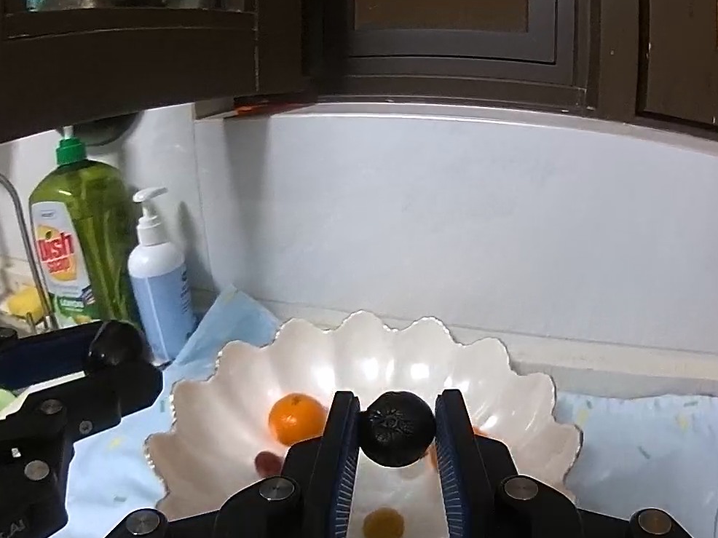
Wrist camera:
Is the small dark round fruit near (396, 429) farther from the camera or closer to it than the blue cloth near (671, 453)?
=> closer
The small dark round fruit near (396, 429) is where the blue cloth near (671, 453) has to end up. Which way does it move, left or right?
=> left
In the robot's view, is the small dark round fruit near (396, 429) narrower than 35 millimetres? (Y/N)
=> Y.
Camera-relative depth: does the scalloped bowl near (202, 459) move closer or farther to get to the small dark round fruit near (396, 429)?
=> closer
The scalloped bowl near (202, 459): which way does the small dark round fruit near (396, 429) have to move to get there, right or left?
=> left
